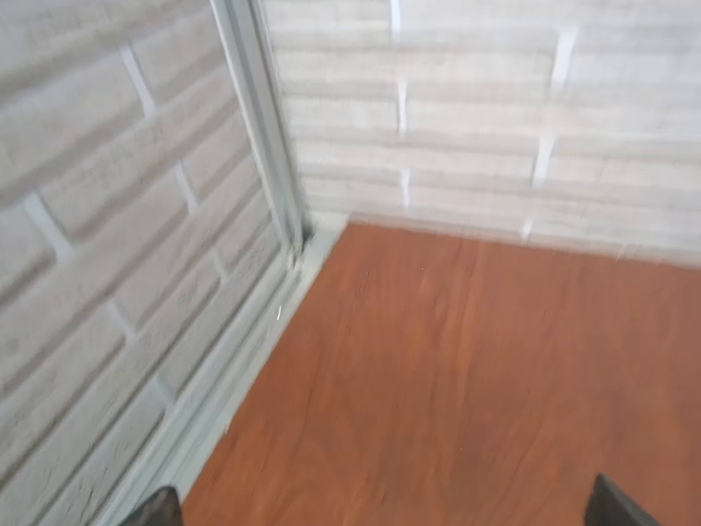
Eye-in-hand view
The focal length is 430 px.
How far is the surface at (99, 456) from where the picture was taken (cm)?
36.1 cm.

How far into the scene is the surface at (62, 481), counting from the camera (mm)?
335 mm.

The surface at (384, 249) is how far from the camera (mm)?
493 mm.

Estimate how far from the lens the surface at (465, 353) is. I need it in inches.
14.7 in.

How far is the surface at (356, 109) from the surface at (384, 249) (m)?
0.148 m.

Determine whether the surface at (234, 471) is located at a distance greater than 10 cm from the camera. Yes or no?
Yes.

